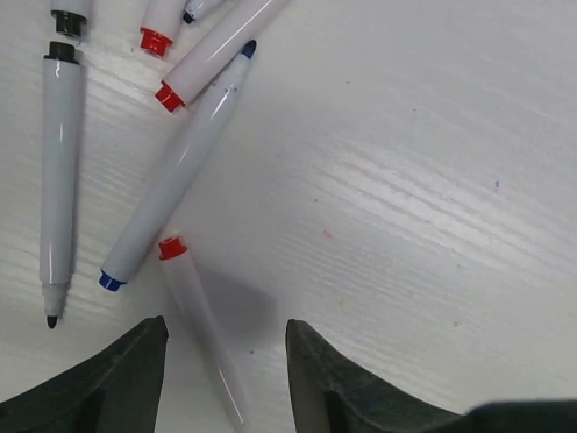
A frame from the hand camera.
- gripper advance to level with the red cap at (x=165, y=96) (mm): 42
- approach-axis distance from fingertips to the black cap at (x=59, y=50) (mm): 47
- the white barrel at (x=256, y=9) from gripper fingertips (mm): 95
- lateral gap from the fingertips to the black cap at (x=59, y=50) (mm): left by 45
